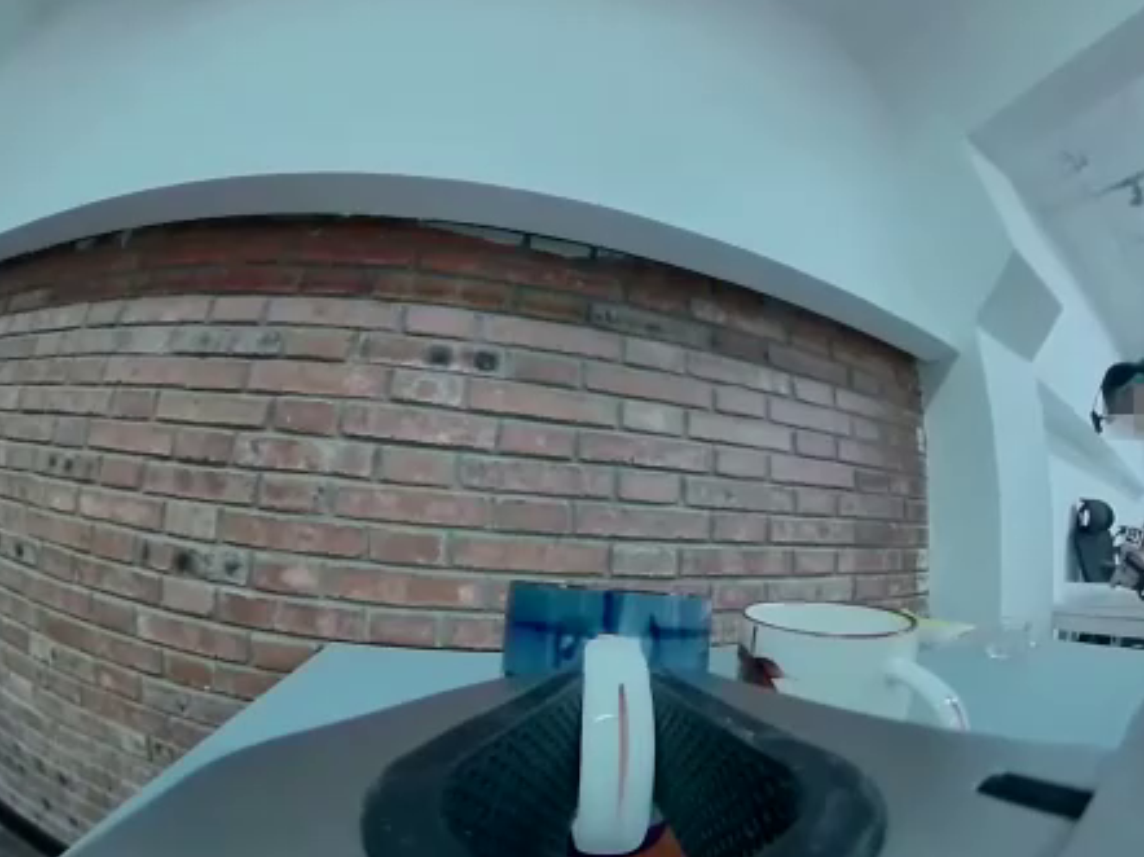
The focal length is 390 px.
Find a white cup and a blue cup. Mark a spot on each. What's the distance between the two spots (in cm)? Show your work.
White cup: pixel (837, 653), depth ~ 11.8 cm
Blue cup: pixel (550, 617), depth ~ 11.4 cm
Difference across the image ~ 9.8 cm
Depth difference = 11.8 - 11.4 = 0.4 cm
Total distance = sqrt(difference across the image**2 + depth difference**2) = sqrt(9.8**2 + 0.4**2) = 9.8 cm
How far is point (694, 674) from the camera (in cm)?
10.0
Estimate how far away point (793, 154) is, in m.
0.64
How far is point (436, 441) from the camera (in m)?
0.53
